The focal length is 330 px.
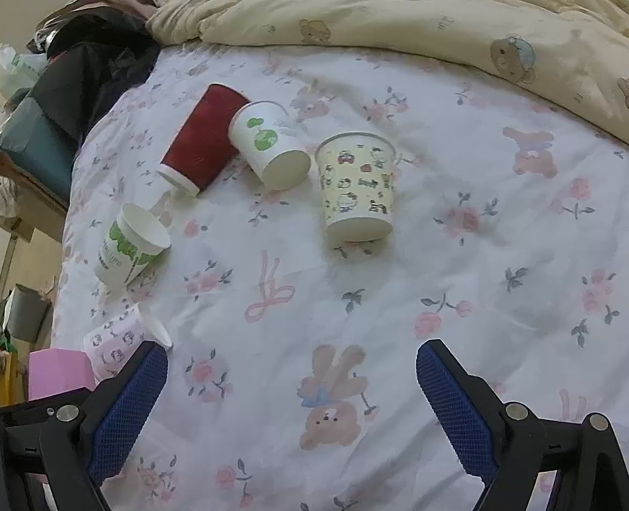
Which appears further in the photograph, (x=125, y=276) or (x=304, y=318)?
(x=125, y=276)

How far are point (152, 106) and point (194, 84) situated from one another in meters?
0.100

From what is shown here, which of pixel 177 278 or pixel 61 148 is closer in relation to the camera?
pixel 177 278

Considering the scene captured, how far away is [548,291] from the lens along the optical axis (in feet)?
0.628

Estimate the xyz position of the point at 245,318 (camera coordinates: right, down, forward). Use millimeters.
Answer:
(-60, 55, 281)

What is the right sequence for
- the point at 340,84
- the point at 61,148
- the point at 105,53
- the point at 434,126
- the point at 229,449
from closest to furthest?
the point at 229,449 < the point at 434,126 < the point at 340,84 < the point at 61,148 < the point at 105,53

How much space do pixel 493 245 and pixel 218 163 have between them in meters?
0.308

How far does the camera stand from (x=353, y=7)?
13.72 inches

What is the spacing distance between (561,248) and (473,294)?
81 millimetres

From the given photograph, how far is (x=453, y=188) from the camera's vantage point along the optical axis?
0.261 m

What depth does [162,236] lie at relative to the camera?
34.9cm

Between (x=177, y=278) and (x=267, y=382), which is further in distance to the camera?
(x=177, y=278)

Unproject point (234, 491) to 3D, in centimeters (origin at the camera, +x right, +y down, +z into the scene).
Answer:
(-5.9, 18.6, 20.5)

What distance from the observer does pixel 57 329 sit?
33.6 centimetres

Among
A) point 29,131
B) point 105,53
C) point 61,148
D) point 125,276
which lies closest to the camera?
point 125,276

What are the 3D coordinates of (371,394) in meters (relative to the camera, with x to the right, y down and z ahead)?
(0.041, 0.096, 0.213)

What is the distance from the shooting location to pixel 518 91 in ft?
0.872

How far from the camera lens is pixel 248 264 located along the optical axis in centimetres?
30.6

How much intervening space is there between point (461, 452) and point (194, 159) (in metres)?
0.369

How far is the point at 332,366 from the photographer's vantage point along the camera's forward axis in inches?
9.23

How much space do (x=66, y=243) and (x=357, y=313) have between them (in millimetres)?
481

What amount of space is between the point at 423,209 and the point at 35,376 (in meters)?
0.329

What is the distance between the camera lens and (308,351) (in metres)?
0.247
